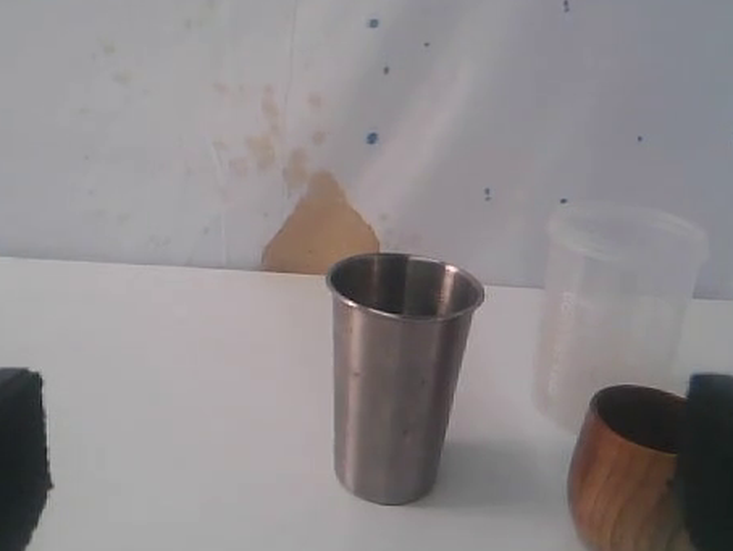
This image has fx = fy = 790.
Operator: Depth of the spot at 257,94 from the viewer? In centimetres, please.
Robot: 69.7 cm
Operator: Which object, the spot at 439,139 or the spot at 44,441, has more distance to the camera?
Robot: The spot at 439,139
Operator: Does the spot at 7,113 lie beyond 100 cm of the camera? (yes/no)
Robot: No
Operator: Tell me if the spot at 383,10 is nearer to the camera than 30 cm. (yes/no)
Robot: No
